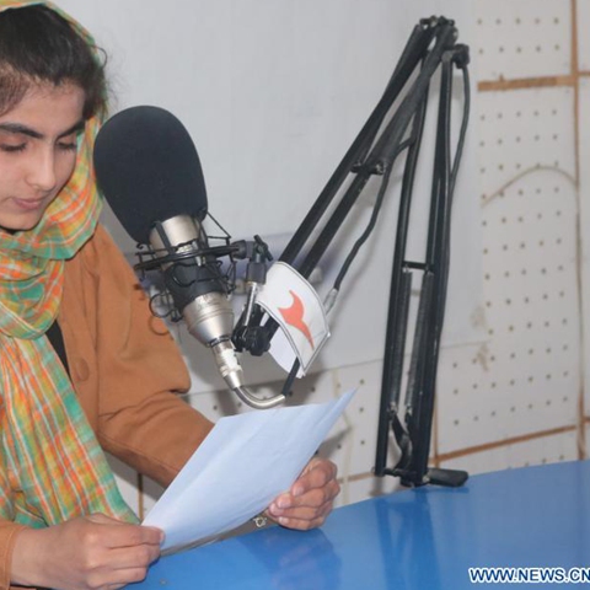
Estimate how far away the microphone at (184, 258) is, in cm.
115.9
